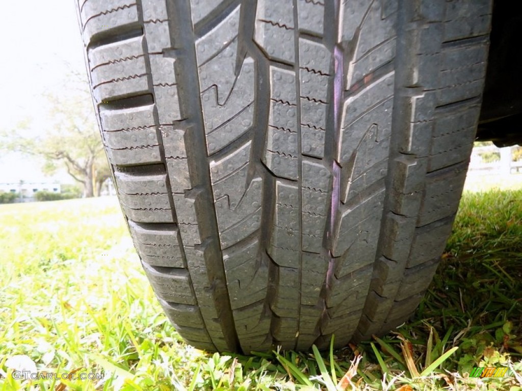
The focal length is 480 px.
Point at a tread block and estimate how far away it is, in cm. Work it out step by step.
Location: (230, 108)
Edges: (209, 151), (253, 59)
Size in the image = √((253 - 209)² + (151 - 59)²) = 102 px
Actual size ≈ 5.9 cm
Depth = focal length · actual size / size in the image = 480 · 5.9 / 102 = 27.8 cm
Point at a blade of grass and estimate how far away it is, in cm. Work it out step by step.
Location: (332, 361)
Edges: (332, 334), (334, 384)
Size in the image = √((334 - 332)² + (384 - 334)²) = 50 px
Actual size ≈ 3.5 cm
Depth = focal length · actual size / size in the image = 480 · 3.5 / 50 = 33.6 cm
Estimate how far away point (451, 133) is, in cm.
29.1
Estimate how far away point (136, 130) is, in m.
0.289
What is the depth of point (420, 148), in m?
0.288
